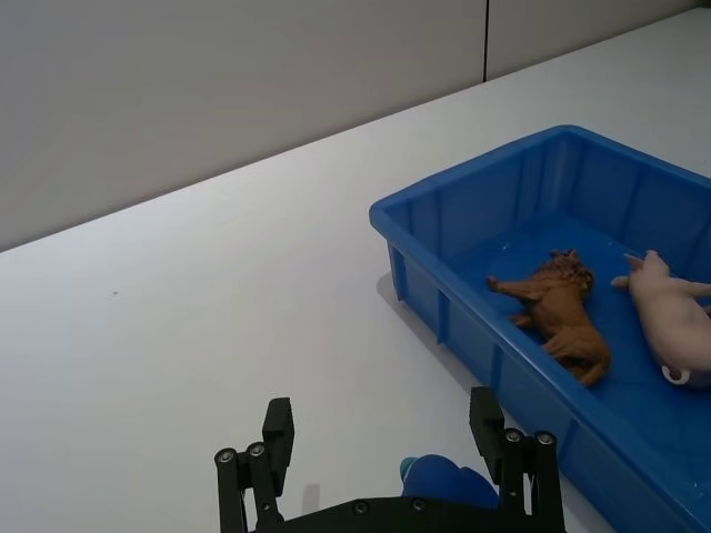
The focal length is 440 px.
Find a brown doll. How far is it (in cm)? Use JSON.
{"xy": [567, 317], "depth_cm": 24.2}
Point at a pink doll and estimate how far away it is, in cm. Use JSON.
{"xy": [672, 322], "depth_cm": 22.9}
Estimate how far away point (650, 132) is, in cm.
44.1
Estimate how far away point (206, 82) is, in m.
0.43
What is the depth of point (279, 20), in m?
0.43
